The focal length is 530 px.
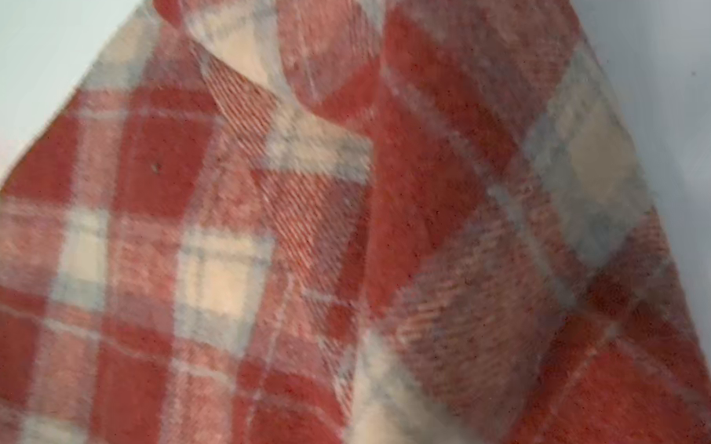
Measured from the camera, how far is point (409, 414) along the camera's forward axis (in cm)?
10.8

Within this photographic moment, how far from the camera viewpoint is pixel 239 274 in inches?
7.79

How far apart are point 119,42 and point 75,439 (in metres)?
0.158

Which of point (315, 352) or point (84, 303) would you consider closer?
point (315, 352)

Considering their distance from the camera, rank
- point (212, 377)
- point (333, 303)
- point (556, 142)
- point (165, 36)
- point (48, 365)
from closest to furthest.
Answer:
point (556, 142) → point (333, 303) → point (212, 377) → point (165, 36) → point (48, 365)

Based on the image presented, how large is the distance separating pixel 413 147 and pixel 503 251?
0.028 meters

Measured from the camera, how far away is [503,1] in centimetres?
11.6

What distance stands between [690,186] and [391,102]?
0.084 metres

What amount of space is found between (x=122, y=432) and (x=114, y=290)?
0.053 metres

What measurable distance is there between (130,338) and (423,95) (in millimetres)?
169

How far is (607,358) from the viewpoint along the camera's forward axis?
4.69 inches

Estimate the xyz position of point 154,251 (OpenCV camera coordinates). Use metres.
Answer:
(-0.074, 0.012, 0.225)

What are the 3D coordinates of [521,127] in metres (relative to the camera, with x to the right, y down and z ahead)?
(0.037, -0.020, 0.114)

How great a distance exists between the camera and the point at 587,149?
123 mm

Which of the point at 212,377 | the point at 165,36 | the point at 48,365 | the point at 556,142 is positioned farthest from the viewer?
the point at 48,365

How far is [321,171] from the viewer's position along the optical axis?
0.588ft

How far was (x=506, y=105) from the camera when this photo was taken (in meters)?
0.113

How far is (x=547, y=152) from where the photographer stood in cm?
11.7

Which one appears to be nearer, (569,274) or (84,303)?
(569,274)

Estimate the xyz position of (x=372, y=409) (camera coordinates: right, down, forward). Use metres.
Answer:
(0.004, 0.037, 0.111)

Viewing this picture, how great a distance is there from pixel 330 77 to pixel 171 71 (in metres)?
0.088

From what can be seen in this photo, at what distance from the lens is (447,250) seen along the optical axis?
4.26 inches

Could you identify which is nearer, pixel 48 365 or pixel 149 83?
pixel 149 83
